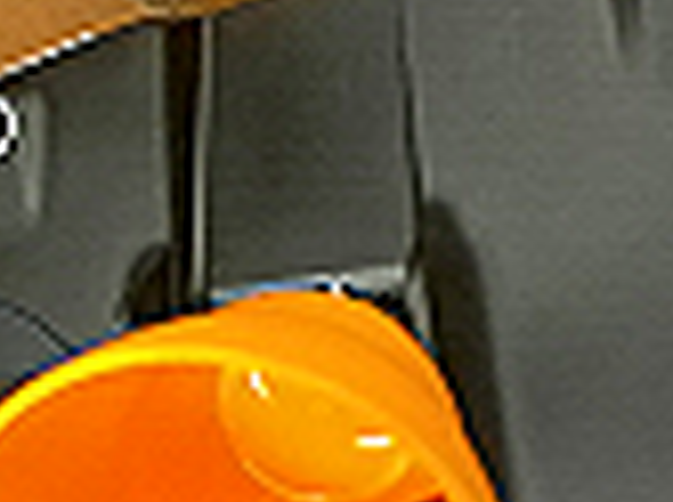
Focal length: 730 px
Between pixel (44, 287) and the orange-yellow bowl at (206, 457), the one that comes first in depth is the orange-yellow bowl at (206, 457).
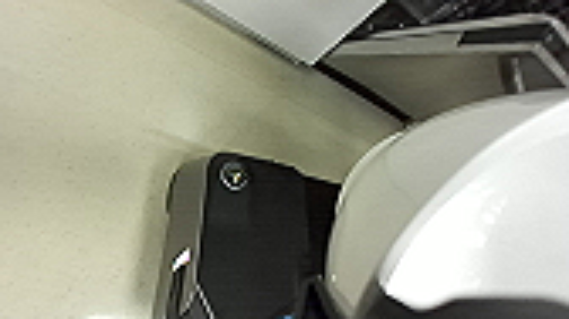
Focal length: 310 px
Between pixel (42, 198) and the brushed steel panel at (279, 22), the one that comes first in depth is pixel (42, 198).
